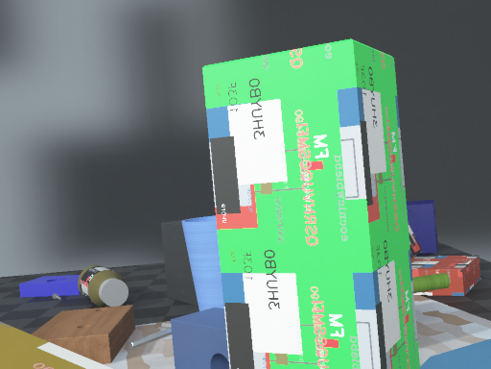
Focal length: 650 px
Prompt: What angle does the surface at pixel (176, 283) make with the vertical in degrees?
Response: 0 degrees

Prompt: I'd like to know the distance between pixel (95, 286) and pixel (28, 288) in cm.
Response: 19.0 centimetres

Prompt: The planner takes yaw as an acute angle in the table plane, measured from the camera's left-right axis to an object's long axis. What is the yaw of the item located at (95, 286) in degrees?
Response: 64 degrees

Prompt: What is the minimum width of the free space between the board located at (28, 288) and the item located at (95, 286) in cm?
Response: 5.5 centimetres

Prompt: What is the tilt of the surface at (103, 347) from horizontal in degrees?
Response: 90 degrees

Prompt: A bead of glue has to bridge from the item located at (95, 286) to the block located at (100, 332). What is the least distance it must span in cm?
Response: 8.6 centimetres

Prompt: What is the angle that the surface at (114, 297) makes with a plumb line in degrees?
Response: 0 degrees

